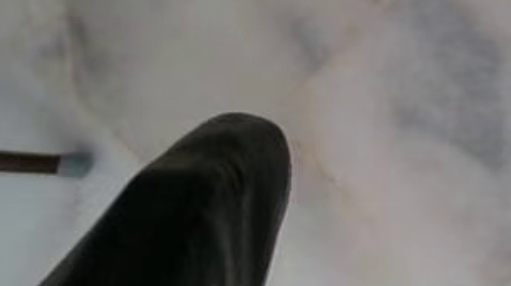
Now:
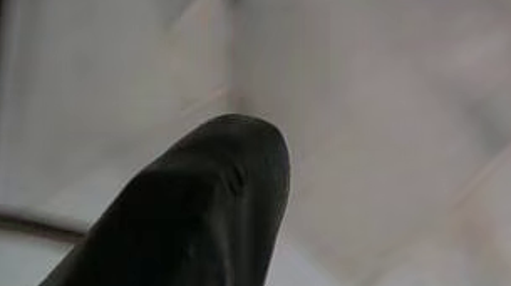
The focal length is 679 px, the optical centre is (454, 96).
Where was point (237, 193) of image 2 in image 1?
on the gripper
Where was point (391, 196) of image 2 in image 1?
[219, 111]
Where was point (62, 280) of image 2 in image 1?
on the gripper
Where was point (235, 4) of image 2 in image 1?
out of view
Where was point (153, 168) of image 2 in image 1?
on the gripper
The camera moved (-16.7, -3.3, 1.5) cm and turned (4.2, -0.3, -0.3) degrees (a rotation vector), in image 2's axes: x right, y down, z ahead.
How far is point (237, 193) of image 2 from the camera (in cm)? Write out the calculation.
In image 1: it moves with the camera, so can't triangulate
Depth ≈ 7.8 cm
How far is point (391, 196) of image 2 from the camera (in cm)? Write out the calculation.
In image 1: (219, 111)
Lens distortion: small
With the camera's turn undone = (219, 111) rotated by (-4.2, 0.3, 0.3) degrees = (222, 160)
Shift in x = 222 − 391 = -169 px
Pixels from centre = 222 − 454 = -232 px
Depth = (focal length × move right − pixels from centre × move ahead) ÷ shift = (679 × (-16.7) − (-232) × 1.5) ÷ (-169) = (-11339.3 − (-348)) ÷ (-169) = -10991.3 ÷ (-169) = 65.0 cm
